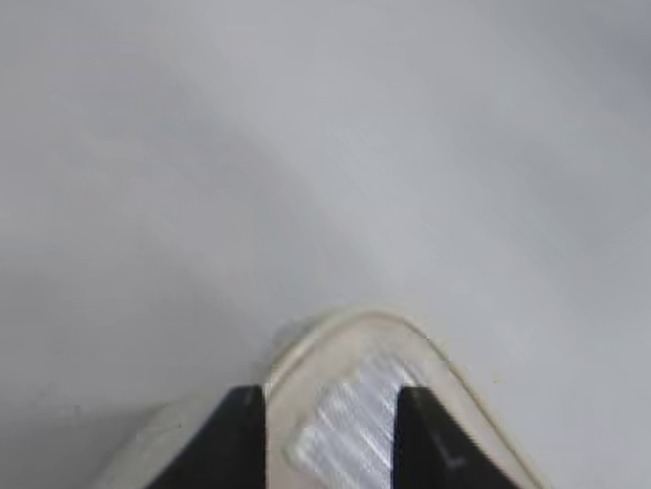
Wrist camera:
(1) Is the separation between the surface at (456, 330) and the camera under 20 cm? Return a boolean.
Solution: false
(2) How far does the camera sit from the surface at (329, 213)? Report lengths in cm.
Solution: 38.5 cm or so.
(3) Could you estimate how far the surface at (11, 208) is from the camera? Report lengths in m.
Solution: 0.313 m from the camera.
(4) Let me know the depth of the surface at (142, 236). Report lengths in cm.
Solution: It's about 33.4 cm away.
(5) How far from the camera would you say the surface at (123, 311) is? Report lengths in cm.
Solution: Maybe 31.6 cm.
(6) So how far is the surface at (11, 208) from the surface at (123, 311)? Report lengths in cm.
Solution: Roughly 6.9 cm.
